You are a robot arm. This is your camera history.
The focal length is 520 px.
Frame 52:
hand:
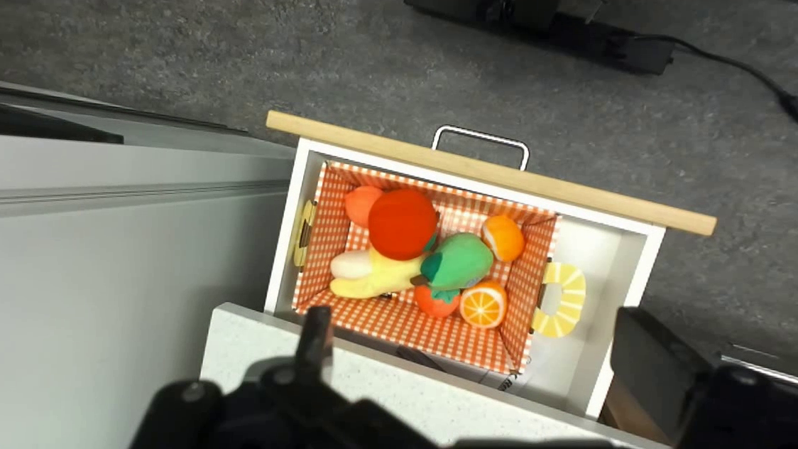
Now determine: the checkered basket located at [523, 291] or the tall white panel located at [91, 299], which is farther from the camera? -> The checkered basket.
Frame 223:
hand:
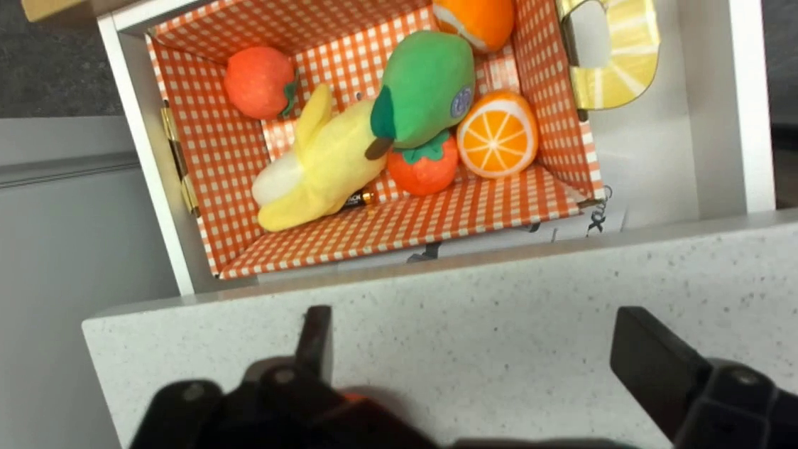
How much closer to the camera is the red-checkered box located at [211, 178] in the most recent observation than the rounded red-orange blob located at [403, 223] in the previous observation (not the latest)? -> 17.5 cm.
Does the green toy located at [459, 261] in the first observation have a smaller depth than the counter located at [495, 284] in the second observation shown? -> No.
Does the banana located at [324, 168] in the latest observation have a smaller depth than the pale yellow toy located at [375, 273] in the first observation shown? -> Yes.
